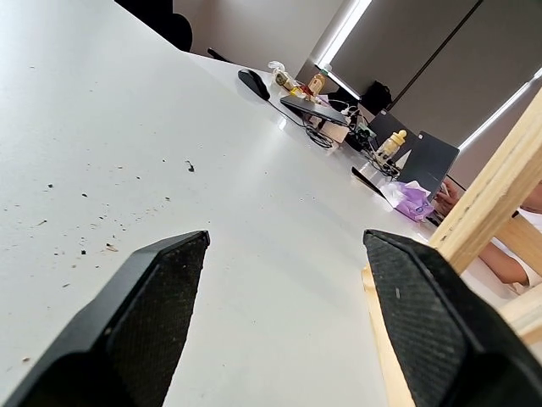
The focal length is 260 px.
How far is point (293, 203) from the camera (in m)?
0.32
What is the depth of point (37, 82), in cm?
19.2
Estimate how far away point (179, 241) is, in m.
0.08
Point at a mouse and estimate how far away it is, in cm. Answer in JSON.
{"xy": [249, 76], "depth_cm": 67.5}
